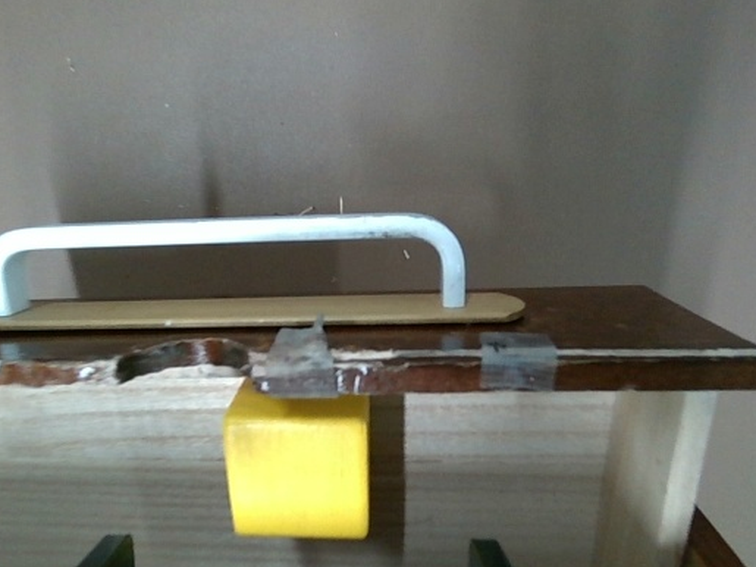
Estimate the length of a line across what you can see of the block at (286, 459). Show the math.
True size ≈ 4.9 cm
Edge pixels: (224, 459), (368, 461)
Size in the image = sqrt((368 - 224)^2 + (461 - 459)^2) = 144 px
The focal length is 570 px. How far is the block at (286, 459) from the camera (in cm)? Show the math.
Distance = focal length * true size / size in the image = 570 * 4.9 / 144 = 19.4 cm
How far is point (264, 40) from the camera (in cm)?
30.1
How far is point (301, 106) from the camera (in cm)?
31.3
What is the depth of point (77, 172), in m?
0.336
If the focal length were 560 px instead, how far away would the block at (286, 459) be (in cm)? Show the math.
Distance = focal length * true size / size in the image = 560 * 4.9 / 144 = 19.1 cm
